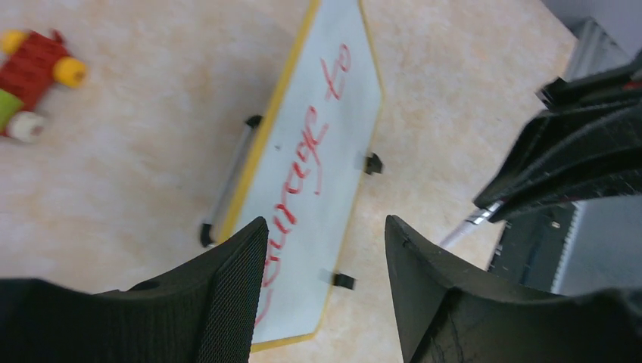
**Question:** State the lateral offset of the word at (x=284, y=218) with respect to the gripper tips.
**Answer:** left 3.0 cm

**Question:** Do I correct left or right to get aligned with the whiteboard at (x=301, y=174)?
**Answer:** left

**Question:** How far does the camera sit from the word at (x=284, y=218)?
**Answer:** roughly 23.1 cm

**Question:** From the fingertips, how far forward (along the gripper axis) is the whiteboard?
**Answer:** roughly 8.1 cm

